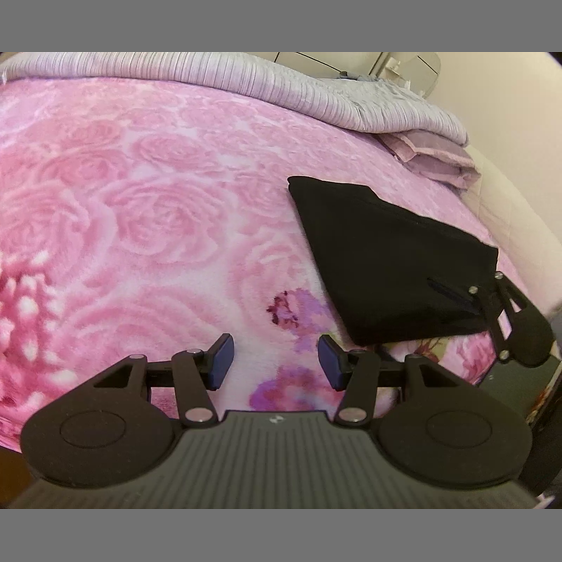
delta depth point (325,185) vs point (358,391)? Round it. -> The front-to-back separation from point (358,391) back to point (325,185) is 10 inches.
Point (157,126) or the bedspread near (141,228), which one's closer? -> Comparing how far the bedspread near (141,228) and point (157,126) are from the camera, the nearer is the bedspread near (141,228).
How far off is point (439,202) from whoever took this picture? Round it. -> Point (439,202) has a depth from the camera of 29 inches.
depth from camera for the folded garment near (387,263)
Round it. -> From the viewpoint of this photo, the folded garment near (387,263) is 10 inches away.
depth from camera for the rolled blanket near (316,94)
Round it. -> Measured from the camera, the rolled blanket near (316,94) is 27 inches away.
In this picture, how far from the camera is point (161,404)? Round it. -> The camera's distance to point (161,404) comes out to 5 inches.
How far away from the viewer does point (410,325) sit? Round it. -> In camera coordinates, point (410,325) has a depth of 8 inches.
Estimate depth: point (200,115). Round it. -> From where the picture was taken, point (200,115) is about 17 inches away.
